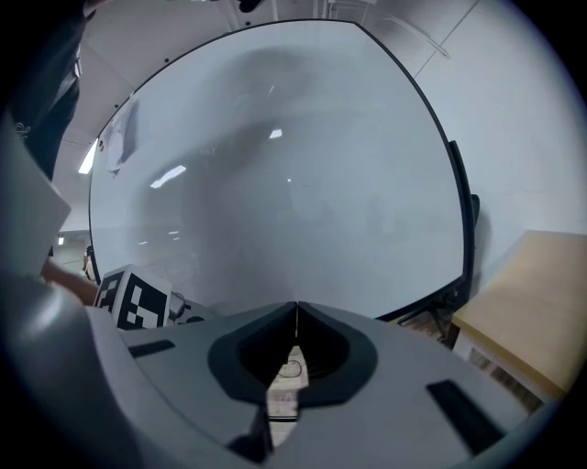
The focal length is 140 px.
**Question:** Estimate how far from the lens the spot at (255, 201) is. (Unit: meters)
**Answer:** Looks like 0.203 m.

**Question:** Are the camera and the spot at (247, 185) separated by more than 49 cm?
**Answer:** Nope.

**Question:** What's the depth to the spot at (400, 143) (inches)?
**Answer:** That's 7.4 in.

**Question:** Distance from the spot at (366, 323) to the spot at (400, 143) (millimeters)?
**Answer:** ~291 mm

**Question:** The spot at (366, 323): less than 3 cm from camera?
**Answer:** Nope.

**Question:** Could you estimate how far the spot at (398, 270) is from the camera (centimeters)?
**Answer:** 20.6 cm, roughly.

